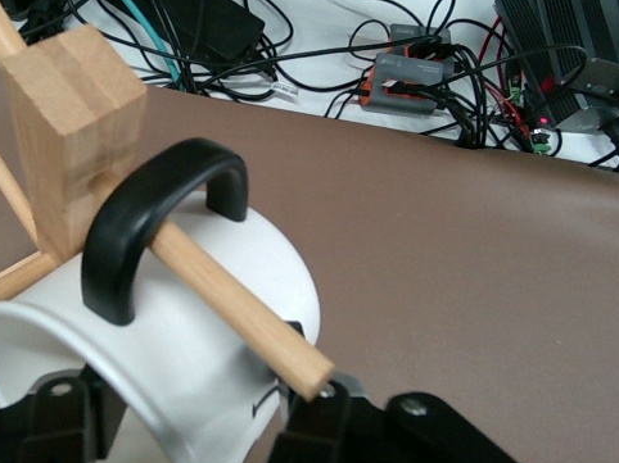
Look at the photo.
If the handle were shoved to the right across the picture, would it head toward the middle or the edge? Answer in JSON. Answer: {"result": "the middle"}
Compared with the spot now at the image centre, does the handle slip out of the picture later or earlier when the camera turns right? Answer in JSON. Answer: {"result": "earlier"}
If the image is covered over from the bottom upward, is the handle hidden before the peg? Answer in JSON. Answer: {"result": "no"}
